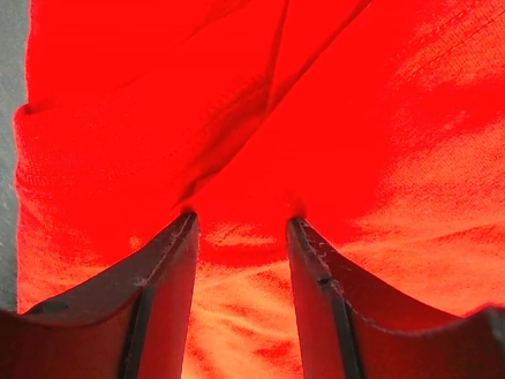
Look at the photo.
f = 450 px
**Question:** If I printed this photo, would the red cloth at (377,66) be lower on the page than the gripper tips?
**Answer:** no

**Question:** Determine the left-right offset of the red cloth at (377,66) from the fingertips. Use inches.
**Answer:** 1.3 in to the right

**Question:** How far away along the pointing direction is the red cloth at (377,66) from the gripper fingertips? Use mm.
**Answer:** roughly 9 mm

